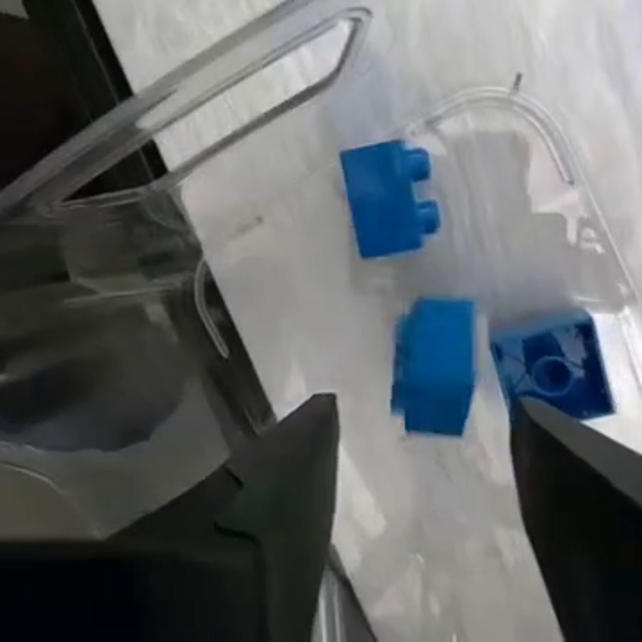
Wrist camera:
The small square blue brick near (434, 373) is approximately 2.4 cm in width.
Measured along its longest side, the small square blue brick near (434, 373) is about 4.2 cm.
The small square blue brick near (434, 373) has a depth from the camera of 17.1 cm.
